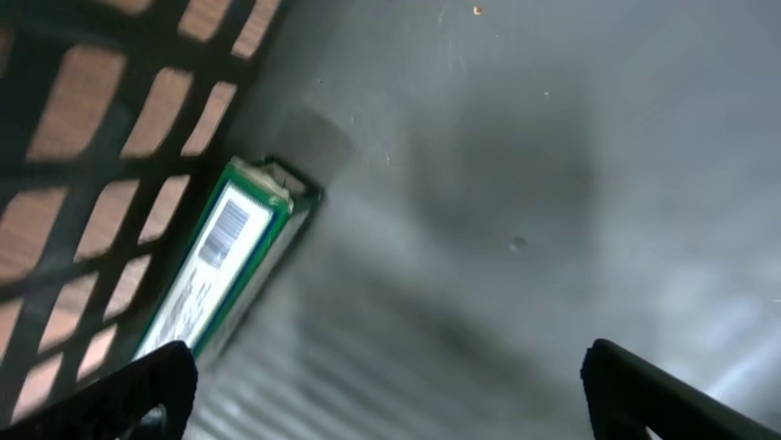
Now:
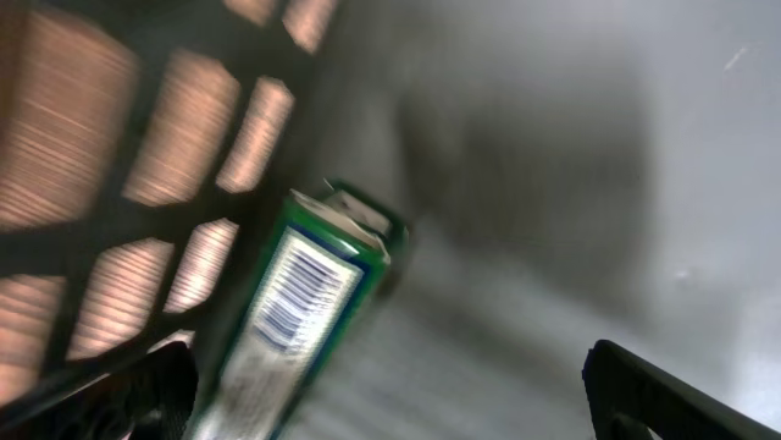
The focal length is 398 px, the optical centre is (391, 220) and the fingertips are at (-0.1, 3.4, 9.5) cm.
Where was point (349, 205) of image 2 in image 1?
[276, 173]
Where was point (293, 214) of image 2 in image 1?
[233, 173]
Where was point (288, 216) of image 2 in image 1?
[229, 174]
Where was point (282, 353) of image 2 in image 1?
[216, 269]
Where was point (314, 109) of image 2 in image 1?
[256, 102]
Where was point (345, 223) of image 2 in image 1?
[268, 180]
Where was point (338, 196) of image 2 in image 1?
[270, 166]
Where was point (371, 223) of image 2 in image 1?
[290, 185]
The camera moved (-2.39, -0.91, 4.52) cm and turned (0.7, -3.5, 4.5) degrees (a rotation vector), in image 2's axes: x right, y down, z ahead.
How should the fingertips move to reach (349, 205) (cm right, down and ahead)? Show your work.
Match in image 1: (276, 173)
Lens distortion: small
Without the rotation = (276, 173) rotated by (-0.7, 3.5, -4.5) degrees = (299, 187)
Disparity in x = 299 - 349 = -50 px
Pixels from centre = 299 - 391 = -92 px
Depth = (focal length * move right - pixels from centre * move ahead) / disparity = (398 * (-2.39) - (-92) * 4.52) / (-50) = (-951.22 - (-415.84)) / (-50) = -535.38 / (-50) = 10.7 cm
Right of the camera = (x - centre x) * depth / focal length = (349 - 391) * 10.7 / 398 = -1.1 cm
Down from the camera = (y - centre y) * depth / focal length = (205 - 220) * 10.7 / 398 = -0.4 cm
From the fingertips = (right, down, depth) - fingertips = (-1.1, -0.4, 10.7) - (-0.1, 3.4, 9.5) = (-1.0, -3.8, 1.2) cm
Between the fingers? no
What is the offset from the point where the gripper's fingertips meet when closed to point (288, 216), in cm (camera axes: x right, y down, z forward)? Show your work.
Match in image 1: (229, 174)
Lens distortion: small
Without the rotation = (229, 174) rotated by (-0.7, 3.5, -4.5) degrees = (254, 192)
Disparity in x = 254 - 288 = -34 px
Pixels from centre = 254 - 391 = -137 px
Depth = (focal length * move right - pixels from centre * move ahead) / disparity = (398 * (-2.39) - (-137) * 4.52) / (-34) = (-951.22 - (-619.24)) / (-34) = -331.98 / (-34) = 9.8 cm
Right of the camera = (x - centre x) * depth / focal length = (288 - 391) * 9.8 / 398 = -2.5 cm
Down from the camera = (y - centre y) * depth / focal length = (216 - 220) * 9.8 / 398 = -0.1 cm
From the fingertips = (right, down, depth) - fingertips = (-2.5, -0.1, 9.8) - (-0.1, 3.4, 9.5) = (-2.4, -3.5, 0.3) cm
Between the fingers? no
